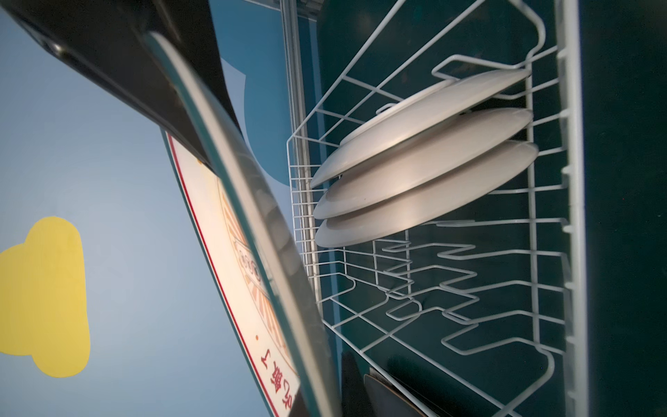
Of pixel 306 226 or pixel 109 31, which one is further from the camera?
pixel 306 226

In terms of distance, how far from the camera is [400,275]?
1.196ft

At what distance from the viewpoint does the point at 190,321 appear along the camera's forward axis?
18.28 inches

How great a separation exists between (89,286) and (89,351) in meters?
0.10

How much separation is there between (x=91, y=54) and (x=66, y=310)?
527mm

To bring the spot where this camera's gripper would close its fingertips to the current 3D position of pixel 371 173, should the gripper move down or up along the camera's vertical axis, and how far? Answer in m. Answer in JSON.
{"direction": "up", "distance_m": 0.084}

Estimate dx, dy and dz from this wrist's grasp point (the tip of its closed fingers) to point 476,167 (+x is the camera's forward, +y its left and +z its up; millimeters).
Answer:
(30, -80, 81)

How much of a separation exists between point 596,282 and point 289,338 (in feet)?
0.81

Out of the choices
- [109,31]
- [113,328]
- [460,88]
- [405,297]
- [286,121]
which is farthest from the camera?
[286,121]

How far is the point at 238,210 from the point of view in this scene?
0.208ft

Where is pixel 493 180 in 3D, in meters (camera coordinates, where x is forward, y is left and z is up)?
(0.124, -0.087, 0.024)

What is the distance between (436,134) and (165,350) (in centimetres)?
55.7

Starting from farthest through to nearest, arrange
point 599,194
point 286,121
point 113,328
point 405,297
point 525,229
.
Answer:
point 286,121 → point 113,328 → point 405,297 → point 525,229 → point 599,194

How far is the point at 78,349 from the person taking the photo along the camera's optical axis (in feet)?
1.29

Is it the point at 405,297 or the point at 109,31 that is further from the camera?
the point at 405,297

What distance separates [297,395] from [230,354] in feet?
1.68

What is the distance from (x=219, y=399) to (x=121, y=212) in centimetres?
39.3

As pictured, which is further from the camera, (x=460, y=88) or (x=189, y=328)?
(x=189, y=328)

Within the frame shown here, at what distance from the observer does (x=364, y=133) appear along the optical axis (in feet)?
0.56

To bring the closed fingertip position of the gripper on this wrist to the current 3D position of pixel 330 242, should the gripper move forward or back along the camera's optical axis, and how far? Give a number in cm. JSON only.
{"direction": "forward", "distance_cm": 8.4}

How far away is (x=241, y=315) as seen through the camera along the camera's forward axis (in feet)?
0.57

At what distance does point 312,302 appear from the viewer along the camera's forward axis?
0.07 meters

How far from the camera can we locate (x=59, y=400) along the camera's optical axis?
0.38 metres

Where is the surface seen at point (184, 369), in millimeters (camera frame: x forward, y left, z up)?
(459, 286, -258)

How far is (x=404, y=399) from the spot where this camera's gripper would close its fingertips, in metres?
0.32

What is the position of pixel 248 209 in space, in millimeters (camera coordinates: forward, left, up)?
(63, 22, 5)

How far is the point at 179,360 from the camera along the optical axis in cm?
45.6
